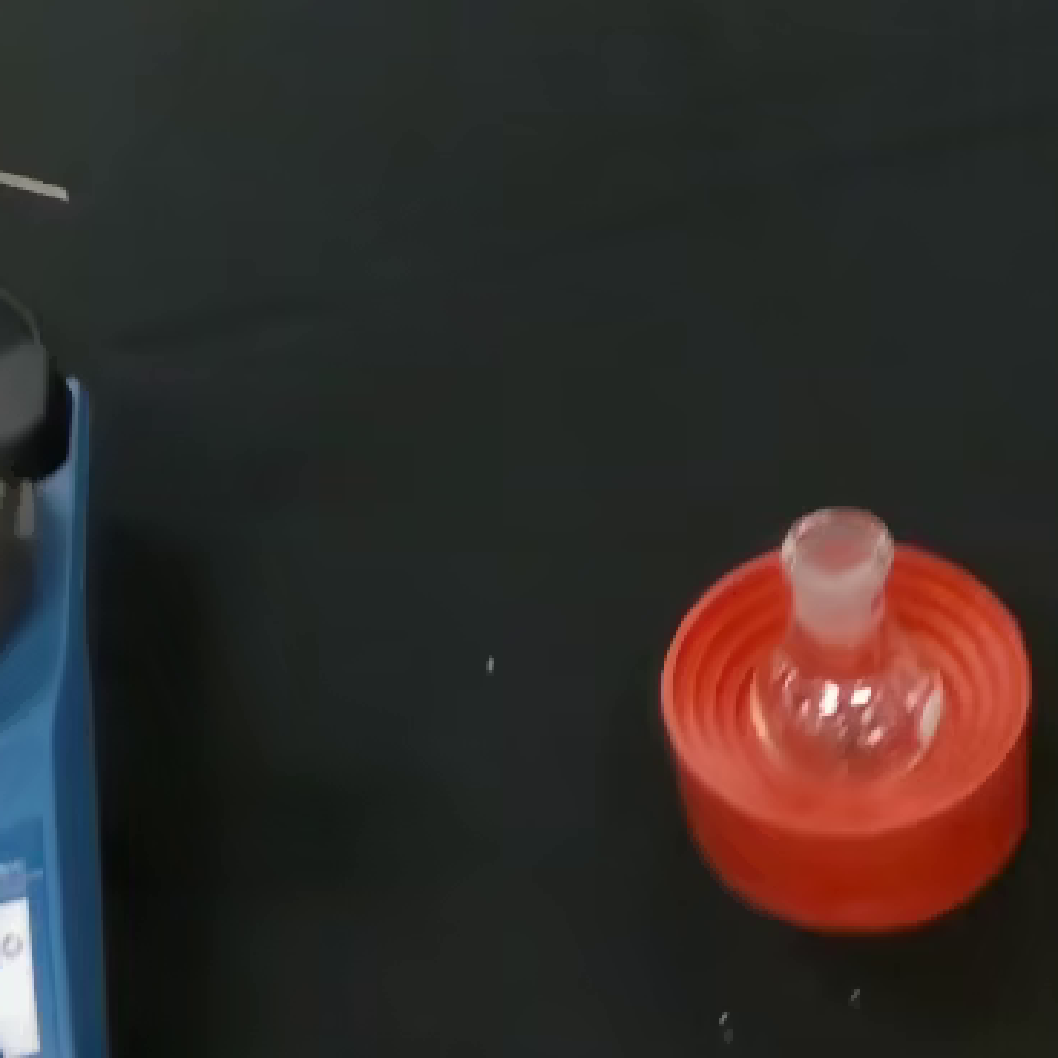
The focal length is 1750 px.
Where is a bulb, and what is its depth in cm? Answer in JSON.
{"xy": [843, 694], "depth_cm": 44.6}
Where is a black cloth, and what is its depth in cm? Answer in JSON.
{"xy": [582, 202], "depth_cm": 69.3}
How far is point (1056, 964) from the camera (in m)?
0.45
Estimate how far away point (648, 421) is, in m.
0.60
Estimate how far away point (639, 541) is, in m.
0.57
